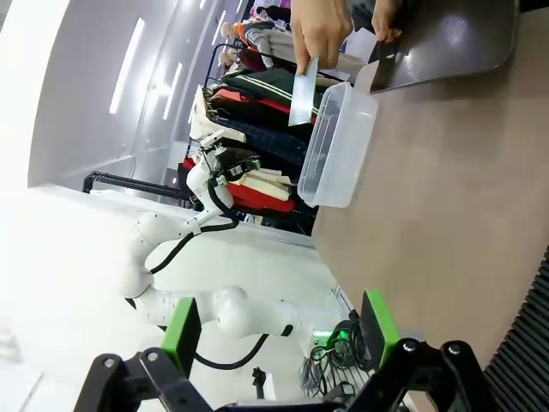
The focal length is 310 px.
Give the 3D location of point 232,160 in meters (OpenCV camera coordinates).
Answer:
(-0.120, -0.149, 0.855)

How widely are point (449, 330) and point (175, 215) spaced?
1.944 meters

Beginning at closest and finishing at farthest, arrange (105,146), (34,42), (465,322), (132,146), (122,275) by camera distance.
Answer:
1. (465,322)
2. (122,275)
3. (34,42)
4. (105,146)
5. (132,146)

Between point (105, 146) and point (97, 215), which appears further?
point (105, 146)

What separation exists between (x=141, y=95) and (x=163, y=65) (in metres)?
0.765

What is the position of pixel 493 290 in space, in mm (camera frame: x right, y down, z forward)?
(253, 89, 288)

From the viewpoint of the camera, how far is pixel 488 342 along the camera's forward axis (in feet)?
0.889

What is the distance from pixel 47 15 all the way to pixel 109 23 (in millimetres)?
811

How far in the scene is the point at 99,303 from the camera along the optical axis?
1.878m

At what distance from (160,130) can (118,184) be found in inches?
137.43

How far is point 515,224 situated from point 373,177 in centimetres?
41.9

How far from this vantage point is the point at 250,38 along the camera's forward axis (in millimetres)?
2730

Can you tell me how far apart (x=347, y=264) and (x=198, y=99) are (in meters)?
1.617

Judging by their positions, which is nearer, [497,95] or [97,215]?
[497,95]

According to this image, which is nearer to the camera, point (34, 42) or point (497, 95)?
point (497, 95)

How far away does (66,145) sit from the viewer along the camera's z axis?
2.118 metres

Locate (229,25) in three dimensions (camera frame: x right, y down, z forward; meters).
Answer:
(-0.496, -2.048, 2.930)

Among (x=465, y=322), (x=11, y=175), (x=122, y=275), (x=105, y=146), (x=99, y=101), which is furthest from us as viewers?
(x=105, y=146)

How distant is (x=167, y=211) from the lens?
6.911 feet

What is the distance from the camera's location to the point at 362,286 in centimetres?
61.8

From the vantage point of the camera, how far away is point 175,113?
5.849 m

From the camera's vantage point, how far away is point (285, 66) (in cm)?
295.2

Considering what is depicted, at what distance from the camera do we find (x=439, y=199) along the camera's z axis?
1.424 feet
